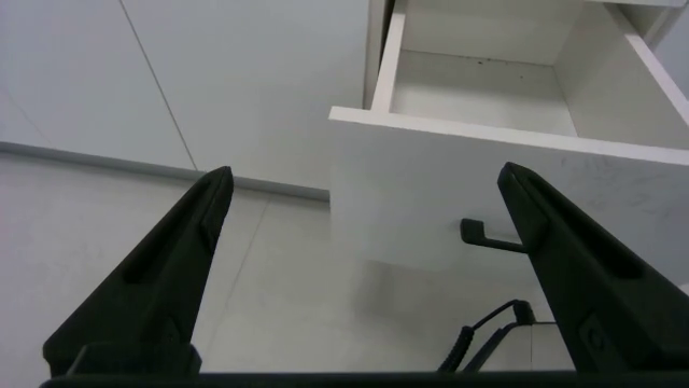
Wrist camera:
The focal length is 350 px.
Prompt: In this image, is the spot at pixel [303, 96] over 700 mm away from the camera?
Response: nope

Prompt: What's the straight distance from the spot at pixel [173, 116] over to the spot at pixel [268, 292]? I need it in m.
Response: Close to 0.375 m.

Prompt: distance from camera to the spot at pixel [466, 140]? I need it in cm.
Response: The spot at pixel [466, 140] sits about 26.2 cm away.

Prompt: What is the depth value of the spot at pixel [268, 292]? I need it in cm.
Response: 68.4 cm from the camera.

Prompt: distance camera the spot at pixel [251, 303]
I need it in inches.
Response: 26.3 in.

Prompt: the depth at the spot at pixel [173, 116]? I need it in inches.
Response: Maybe 25.4 in.

